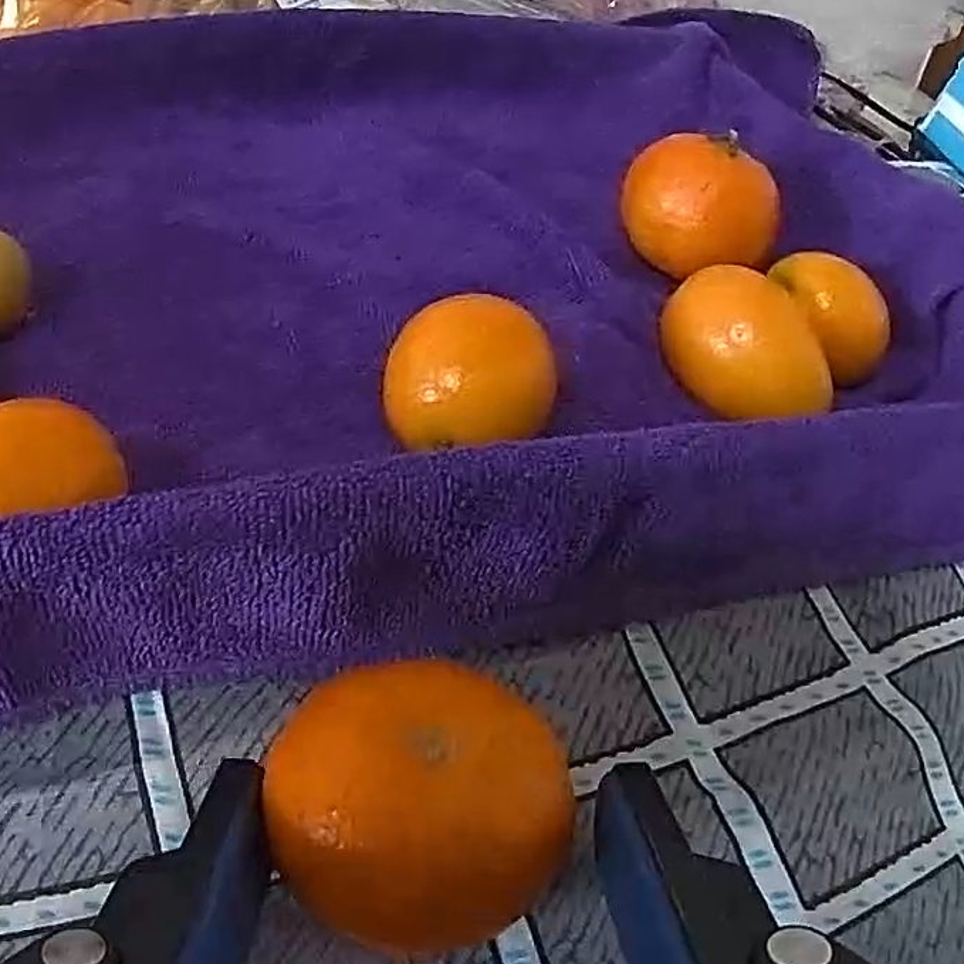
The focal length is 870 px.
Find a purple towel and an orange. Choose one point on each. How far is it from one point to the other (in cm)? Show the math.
Purple towel: pixel (233, 200), depth ≈ 21.4 cm
Orange: pixel (415, 790), depth ≈ 9.9 cm
Difference in the image plane ≈ 13.3 cm
Depth difference = 21.4 - 9.9 = 11.5 cm
Straight-line distance = sqrt(difference in the image plane^2 + depth difference^2) = sqrt(13.3^2 + 11.5^2) = 17.6 cm
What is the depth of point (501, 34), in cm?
25.4
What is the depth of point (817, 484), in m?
0.142
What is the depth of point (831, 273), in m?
0.181
